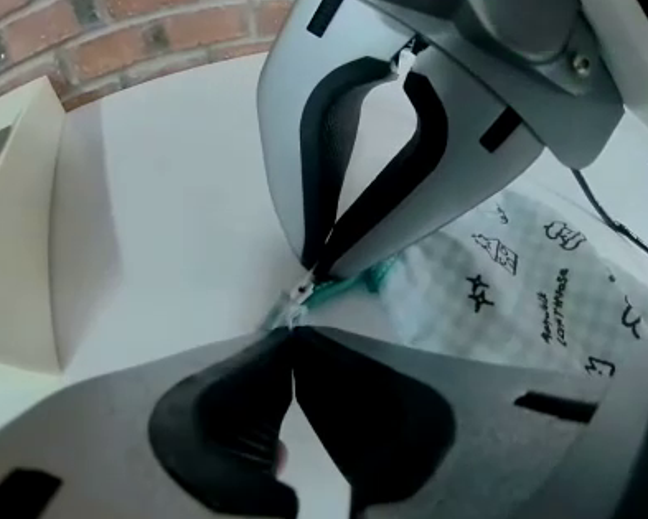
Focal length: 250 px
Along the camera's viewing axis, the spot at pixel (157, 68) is 21.4cm out.
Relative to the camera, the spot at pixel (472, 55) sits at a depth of 6.2cm.
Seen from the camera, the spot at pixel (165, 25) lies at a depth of 17.6cm.
